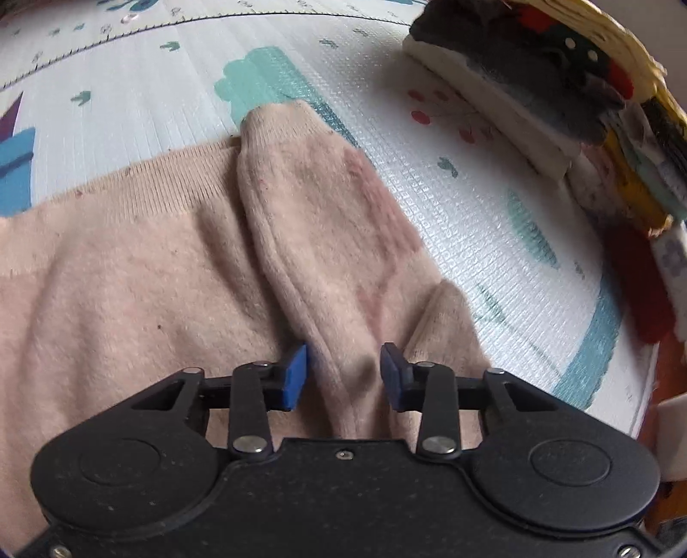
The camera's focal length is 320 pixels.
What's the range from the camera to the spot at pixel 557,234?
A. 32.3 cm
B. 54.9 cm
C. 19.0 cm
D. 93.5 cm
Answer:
A.
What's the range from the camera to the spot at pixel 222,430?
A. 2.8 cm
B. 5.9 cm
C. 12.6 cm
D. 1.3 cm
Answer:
C.
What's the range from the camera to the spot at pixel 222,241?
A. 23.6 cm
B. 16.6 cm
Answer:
B.
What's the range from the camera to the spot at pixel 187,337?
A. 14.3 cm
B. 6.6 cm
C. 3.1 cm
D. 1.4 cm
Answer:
A.
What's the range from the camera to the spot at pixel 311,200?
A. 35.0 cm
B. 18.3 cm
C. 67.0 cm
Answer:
B.
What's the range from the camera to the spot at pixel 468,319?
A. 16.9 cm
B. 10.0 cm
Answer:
A.
